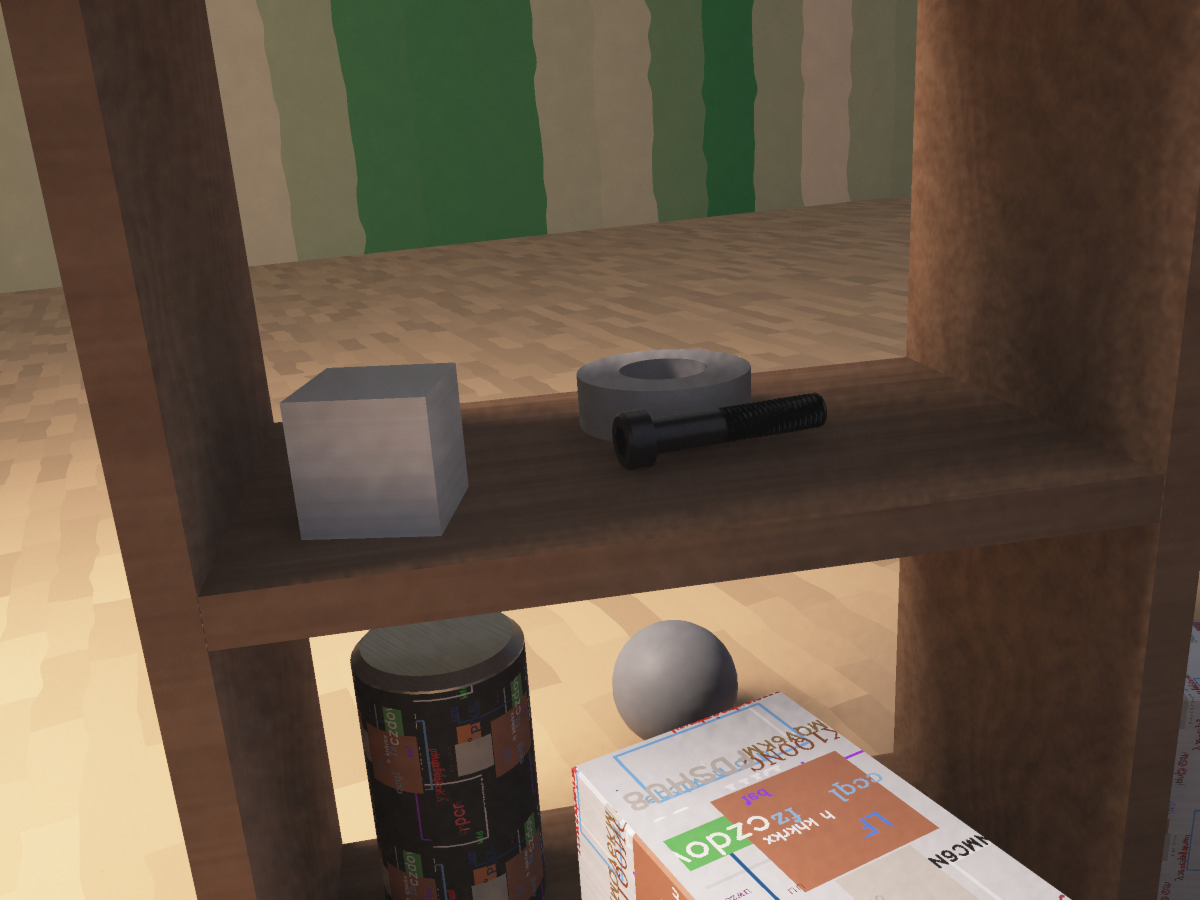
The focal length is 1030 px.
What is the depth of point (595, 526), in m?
0.284
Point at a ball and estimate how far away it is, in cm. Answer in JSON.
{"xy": [672, 678], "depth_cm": 51.6}
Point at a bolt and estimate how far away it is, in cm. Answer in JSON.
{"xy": [710, 427], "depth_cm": 32.8}
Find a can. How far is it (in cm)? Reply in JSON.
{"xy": [451, 759], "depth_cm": 37.3}
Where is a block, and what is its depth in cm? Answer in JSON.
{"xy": [376, 451], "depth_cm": 27.8}
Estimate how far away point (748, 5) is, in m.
3.123
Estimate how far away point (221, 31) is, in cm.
255.9
